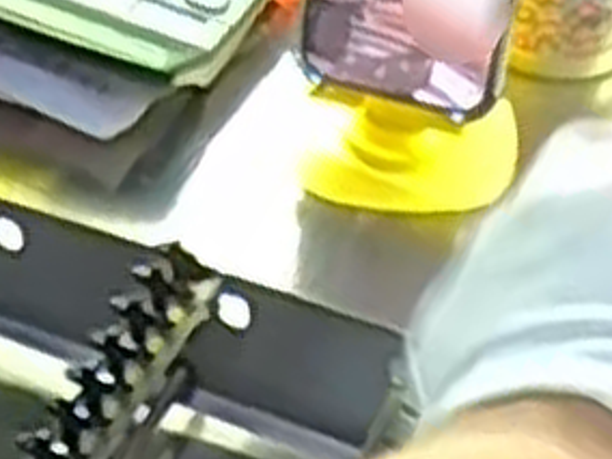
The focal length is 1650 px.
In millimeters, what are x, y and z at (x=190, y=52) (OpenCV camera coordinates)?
(-43, -66, 608)

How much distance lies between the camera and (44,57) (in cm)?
62.6

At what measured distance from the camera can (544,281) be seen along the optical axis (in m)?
0.368

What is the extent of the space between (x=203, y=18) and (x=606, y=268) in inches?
11.68

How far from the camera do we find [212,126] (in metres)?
0.643

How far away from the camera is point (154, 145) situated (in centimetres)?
61.7

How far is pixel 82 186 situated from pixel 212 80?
68mm

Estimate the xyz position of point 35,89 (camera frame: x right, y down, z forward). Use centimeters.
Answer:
(-10.2, -5.3, 61.6)

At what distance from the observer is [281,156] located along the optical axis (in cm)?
67.8

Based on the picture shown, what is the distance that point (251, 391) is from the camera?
1.835ft

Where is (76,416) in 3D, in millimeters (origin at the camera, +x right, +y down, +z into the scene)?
(-58, 48, 418)

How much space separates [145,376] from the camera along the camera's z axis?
1.443ft

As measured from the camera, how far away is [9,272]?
1.744 feet

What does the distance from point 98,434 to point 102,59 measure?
233 mm

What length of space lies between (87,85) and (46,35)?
0.031 metres

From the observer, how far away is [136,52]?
0.617 meters
